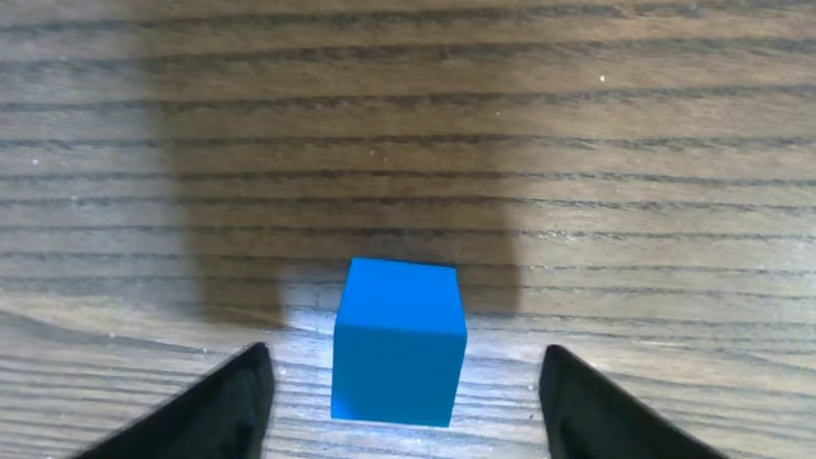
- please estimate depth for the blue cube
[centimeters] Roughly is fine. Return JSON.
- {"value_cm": 8}
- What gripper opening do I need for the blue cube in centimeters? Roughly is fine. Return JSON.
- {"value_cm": 3}
